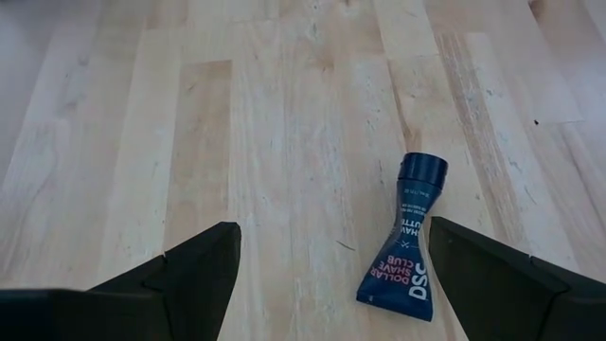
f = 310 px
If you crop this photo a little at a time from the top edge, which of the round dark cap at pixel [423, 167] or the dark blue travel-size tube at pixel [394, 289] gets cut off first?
the round dark cap

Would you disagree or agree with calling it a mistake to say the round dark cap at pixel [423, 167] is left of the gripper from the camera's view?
agree

